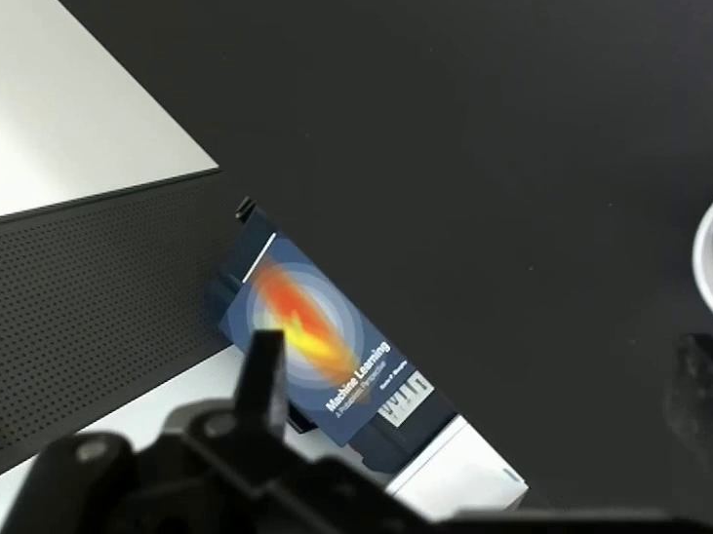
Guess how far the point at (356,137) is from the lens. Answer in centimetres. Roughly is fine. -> 55
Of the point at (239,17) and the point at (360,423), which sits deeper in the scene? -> point at (360,423)
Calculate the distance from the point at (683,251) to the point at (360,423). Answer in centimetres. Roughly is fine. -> 55
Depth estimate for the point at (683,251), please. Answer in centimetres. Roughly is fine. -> 46
